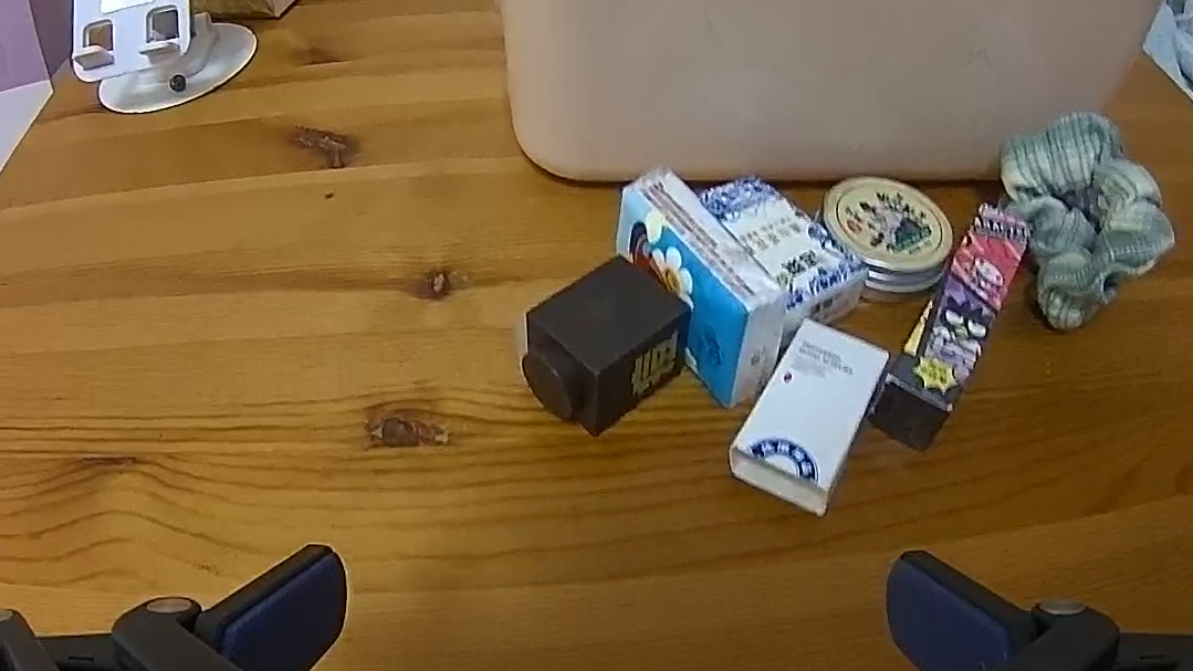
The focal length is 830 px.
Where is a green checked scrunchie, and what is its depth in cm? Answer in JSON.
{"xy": [1100, 227], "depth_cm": 28.9}
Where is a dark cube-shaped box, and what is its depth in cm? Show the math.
Pixel: (608, 337)
Endpoints: (535, 395), (669, 292)
Apparent span = sqrt((669 - 535)^2 + (395 - 292)^2) = 169 px
True span: about 5.1 cm
Depth = focal length * true span / apparent span = 830 * 5.1 / 169 = 25.0 cm
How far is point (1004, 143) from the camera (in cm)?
31.2
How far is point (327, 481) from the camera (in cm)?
24.1
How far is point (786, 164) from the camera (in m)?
0.324
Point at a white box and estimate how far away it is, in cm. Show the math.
Pixel: (793, 447)
Endpoints: (762, 394), (856, 434)
Apparent span = sqrt((856 - 762)^2 + (434 - 394)^2) = 102 px
True span: about 3.1 cm
Depth = focal length * true span / apparent span = 830 * 3.1 / 102 = 25.2 cm
